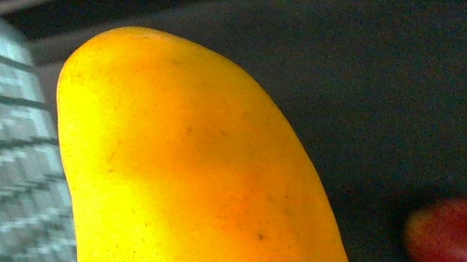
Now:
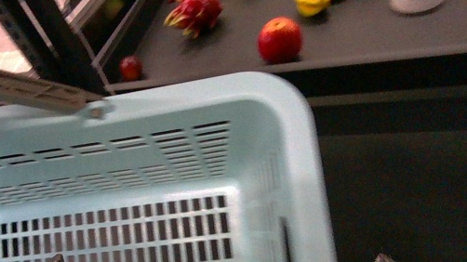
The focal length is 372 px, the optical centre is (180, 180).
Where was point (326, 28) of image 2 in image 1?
out of view
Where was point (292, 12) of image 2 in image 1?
out of view
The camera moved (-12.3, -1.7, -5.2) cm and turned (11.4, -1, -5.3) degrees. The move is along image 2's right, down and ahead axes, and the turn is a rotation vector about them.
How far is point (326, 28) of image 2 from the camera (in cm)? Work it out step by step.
Same point in image 1: out of view, so can't triangulate
Estimated depth ≈ 83.7 cm
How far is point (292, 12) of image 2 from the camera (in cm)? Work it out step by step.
Same point in image 1: out of view, so can't triangulate
Estimated depth ≈ 93.3 cm
